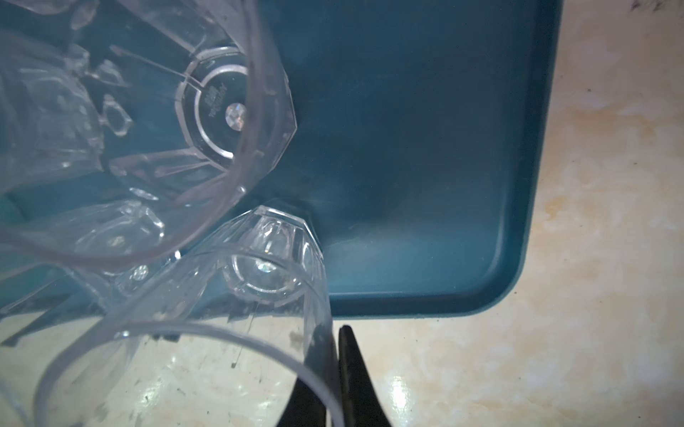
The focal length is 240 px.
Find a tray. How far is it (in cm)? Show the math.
Pixel: (407, 169)
Endpoints: (293, 138), (537, 169)
Size in pixels = sqrt((537 - 293)**2 + (169 - 138)**2) = 246 px
Physical size ~ 14.3 cm
Distance = focal length * physical size / size in pixels = 240 * 14.3 / 246 = 14.0 cm
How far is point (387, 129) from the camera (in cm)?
14.1
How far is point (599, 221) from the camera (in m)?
0.150
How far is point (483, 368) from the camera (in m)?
0.176
